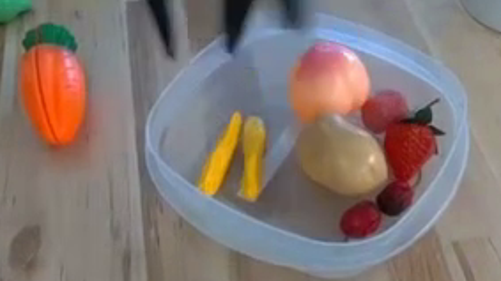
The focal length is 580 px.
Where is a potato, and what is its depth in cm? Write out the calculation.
Position in the image: (342, 163)
Edge pixels: (300, 133), (384, 181)
Apparent size = √((384 − 300)² + (181 − 133)²) = 97 px
Physical size ≈ 6.1 cm
Distance = focal length × physical size ÷ apparent size = 580 × 6.1 ÷ 97 = 36.5 cm
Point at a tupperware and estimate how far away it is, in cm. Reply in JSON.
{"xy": [280, 230], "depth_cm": 31.5}
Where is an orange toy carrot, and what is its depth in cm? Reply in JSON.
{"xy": [52, 75], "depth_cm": 35.6}
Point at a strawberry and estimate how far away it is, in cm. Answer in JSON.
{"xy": [409, 136], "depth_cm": 35.4}
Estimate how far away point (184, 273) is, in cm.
32.7
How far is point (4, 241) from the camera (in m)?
0.330
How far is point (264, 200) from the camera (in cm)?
36.1
